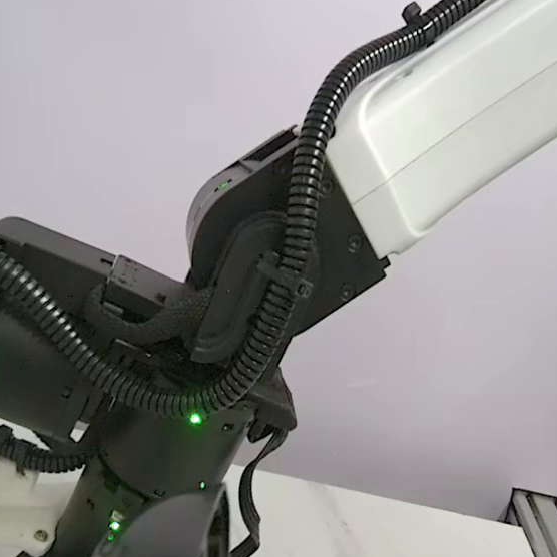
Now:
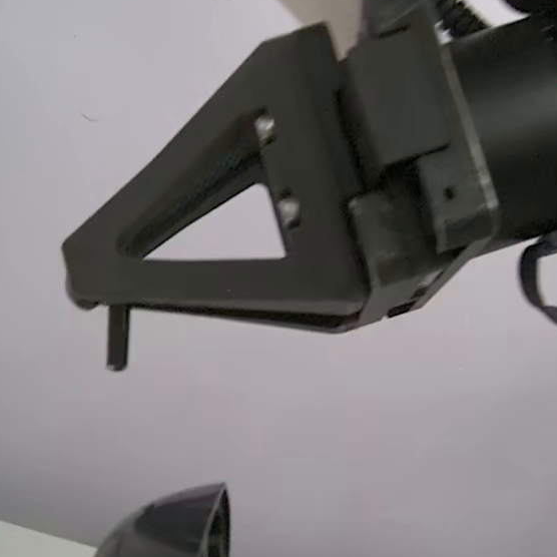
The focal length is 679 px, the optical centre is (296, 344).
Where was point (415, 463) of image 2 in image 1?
[375, 332]
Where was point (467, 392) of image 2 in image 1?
[425, 258]
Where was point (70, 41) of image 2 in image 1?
out of view
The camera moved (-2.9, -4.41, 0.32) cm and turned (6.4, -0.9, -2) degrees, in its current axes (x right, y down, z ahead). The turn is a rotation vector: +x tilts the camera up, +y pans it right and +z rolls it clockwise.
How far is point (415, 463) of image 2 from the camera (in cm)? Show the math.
Match in image 1: (375, 332)
Lens distortion: small, but non-square pixels can throw off triangulation
Estimated depth ~ 68.6 cm
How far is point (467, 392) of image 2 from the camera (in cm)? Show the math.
Match in image 1: (425, 258)
Lens distortion: small, but non-square pixels can throw off triangulation
Estimated depth ~ 67.0 cm
